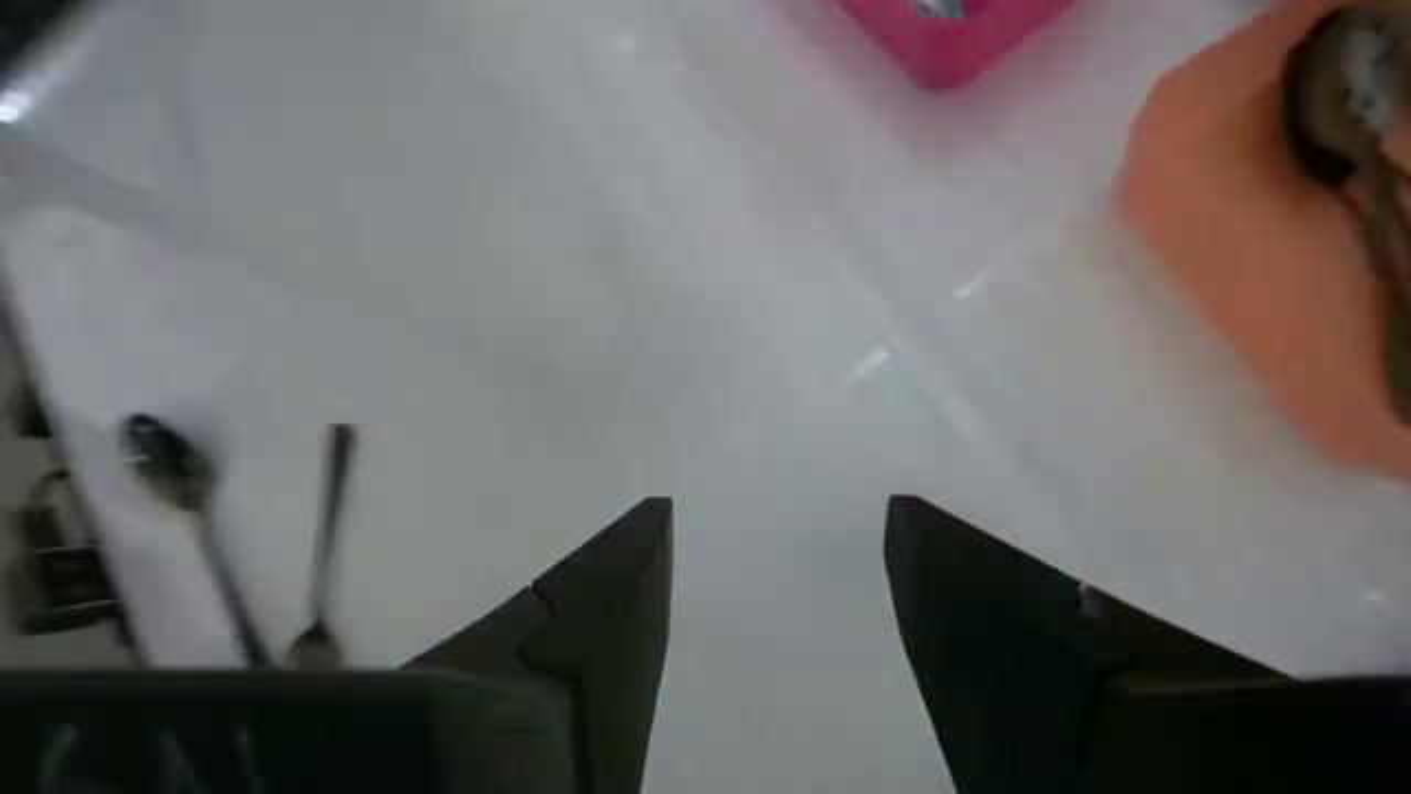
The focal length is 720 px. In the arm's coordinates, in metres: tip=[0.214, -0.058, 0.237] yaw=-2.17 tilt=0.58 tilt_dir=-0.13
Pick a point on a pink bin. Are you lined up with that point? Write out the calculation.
Pink bin: pixel (949, 51)
Spot straight below the gripper: (875, 515)
Error right in the image ~ 0.043 m
Error up in the image ~ 0.212 m
Image right, in the arm's axes = (cos(yaw), sin(yaw)) = (cos(-2.17), sin(-2.17)) = (-0.564, -0.826)
Image up, in the arm's axes = (-sin(yaw), cos(yaw)) = (0.826, -0.564)
Move = error right * image right + error up * image up = 0.043 * (-0.564, -0.826) + 0.212 * (0.826, -0.564) = (0.151, -0.155) m
Goal = tip + move = (0.214, -0.058) + (0.151, -0.155) = (0.365, -0.213) m
Length of the move = sqrt(0.151**2 + (-0.155)**2) = 0.216 m
Lined up (within 0.02 m)? 0.216 >= 0.02, so no
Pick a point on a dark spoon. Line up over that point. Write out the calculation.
Dark spoon: pixel (316, 638)
Spot straight below the gripper: (875, 515)
Error right in the image ~ -0.314 m
Error up in the image ~ -0.072 m
Image right, in the arm's axes = (cos(yaw), sin(yaw)) = (cos(-2.17), sin(-2.17)) = (-0.564, -0.826)
Image up, in the arm's axes = (-sin(yaw), cos(yaw)) = (0.826, -0.564)
Move = error right * image right + error up * image up = -0.314 * (-0.564, -0.826) + (-0.072) * (0.826, -0.564) = (0.118, 0.300) m
Goal = tip + move = (0.214, -0.058) + (0.118, 0.300) = (0.332, 0.242) m
Length of the move = sqrt(0.118**2 + 0.300**2) = 0.322 m
Lined up before moving (within 0.02 m)? 0.322 >= 0.02, so no
